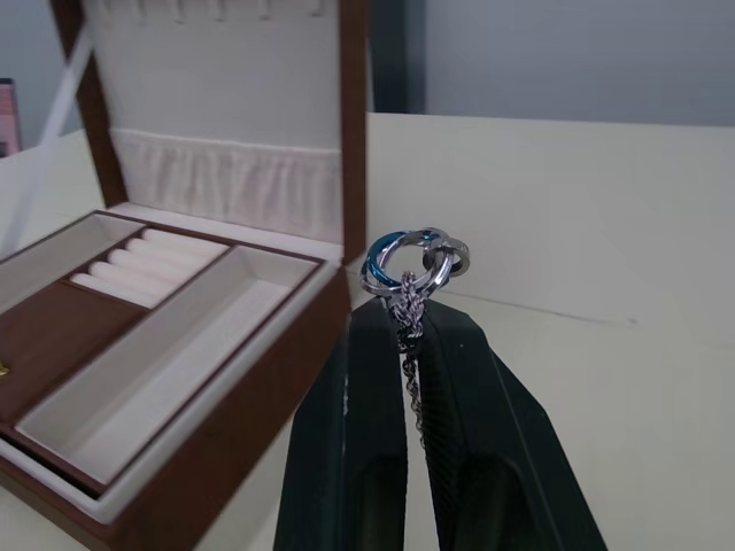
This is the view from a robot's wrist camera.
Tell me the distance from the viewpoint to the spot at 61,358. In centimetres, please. roughly 20.6cm
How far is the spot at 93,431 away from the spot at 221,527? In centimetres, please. roughly 7.0cm
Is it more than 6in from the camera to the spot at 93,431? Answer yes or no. yes
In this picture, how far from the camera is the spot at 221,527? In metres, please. roughly 0.198m
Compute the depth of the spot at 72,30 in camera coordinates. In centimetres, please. roughly 30.8cm
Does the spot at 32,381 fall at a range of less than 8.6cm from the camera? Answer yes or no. no
